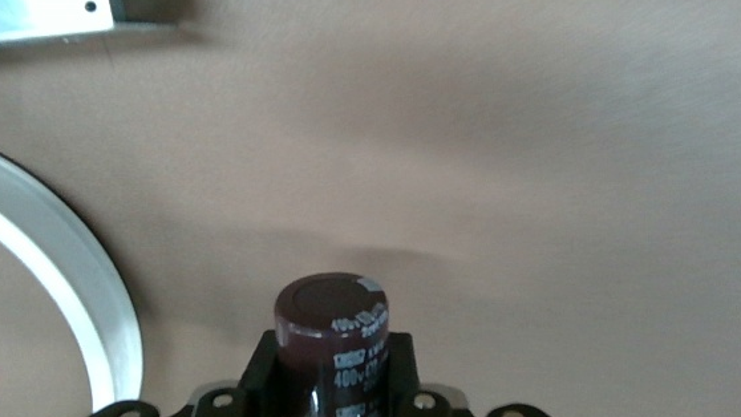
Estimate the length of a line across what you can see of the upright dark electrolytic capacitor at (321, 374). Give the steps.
Actual size ≈ 2.6 cm
Endpoints: (285, 375), (386, 373)
Size in the image = √((386 − 285)² + (375 − 373)²) = 101 px
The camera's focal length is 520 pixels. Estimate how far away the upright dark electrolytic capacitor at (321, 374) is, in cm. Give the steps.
Depth = focal length × actual size / size in the image = 520 × 2.6 / 101 = 13.4 cm
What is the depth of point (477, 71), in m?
0.160
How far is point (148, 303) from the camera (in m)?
0.187
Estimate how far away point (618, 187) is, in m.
0.170
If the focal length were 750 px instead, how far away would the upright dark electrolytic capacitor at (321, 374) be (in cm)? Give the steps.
Depth = focal length × actual size / size in the image = 750 × 2.6 / 101 = 19.3 cm
